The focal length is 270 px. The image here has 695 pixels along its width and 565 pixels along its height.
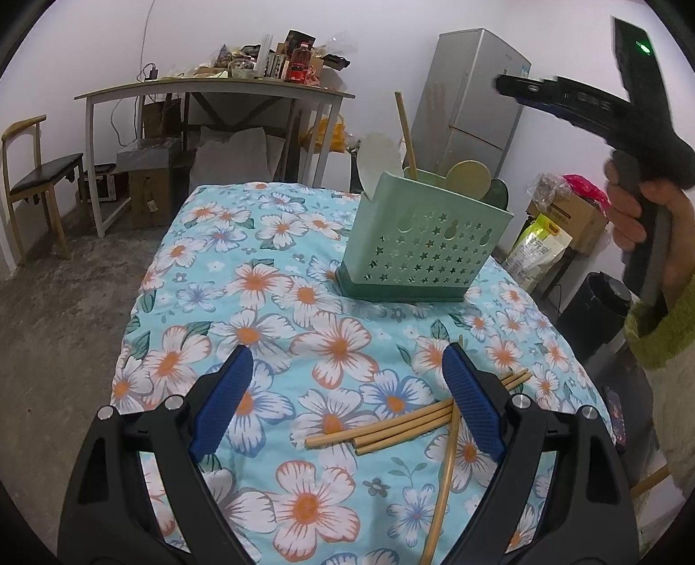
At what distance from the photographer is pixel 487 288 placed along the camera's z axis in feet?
1.265

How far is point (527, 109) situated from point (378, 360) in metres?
2.535

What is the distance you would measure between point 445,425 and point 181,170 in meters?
1.520

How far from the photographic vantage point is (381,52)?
1640 millimetres

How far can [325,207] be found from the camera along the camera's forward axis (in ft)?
1.448

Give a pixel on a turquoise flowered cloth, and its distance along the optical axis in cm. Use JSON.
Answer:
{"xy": [268, 278], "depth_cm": 27.0}

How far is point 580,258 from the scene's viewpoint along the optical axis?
1.301m

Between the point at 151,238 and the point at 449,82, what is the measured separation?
2.259m

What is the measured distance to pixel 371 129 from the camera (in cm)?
209.5

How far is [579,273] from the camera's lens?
1317 mm

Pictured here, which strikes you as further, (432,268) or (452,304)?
(452,304)

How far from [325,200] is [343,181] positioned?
1.500 m

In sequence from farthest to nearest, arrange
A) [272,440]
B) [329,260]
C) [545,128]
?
[545,128], [329,260], [272,440]

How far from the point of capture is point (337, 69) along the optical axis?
5.529ft

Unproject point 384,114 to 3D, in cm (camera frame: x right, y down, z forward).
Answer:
(32.4, -147.3, 202.8)

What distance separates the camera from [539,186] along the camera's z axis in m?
1.307

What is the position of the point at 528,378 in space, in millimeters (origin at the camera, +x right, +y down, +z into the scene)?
(218, 116, 257)

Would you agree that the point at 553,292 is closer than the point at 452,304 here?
No
